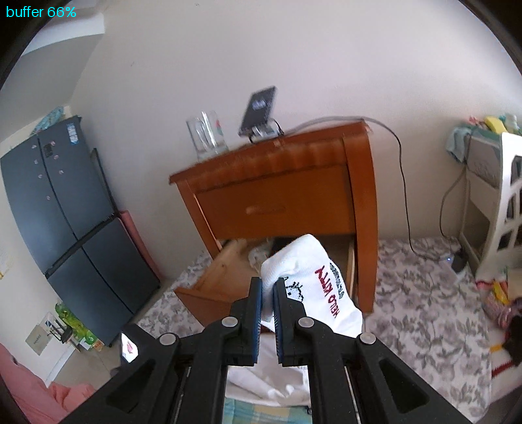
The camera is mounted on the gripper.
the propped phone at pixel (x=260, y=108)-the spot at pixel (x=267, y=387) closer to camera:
The spot at pixel (x=267, y=387).
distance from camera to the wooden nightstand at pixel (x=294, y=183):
39 cm.
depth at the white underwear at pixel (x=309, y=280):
13 cm.
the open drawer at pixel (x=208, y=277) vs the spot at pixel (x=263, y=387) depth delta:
23 cm.
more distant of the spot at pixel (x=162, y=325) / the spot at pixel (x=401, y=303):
The spot at pixel (x=162, y=325).
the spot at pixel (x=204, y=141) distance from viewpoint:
43 cm.
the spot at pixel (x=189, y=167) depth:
44 cm.
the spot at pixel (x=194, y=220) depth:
55 cm.
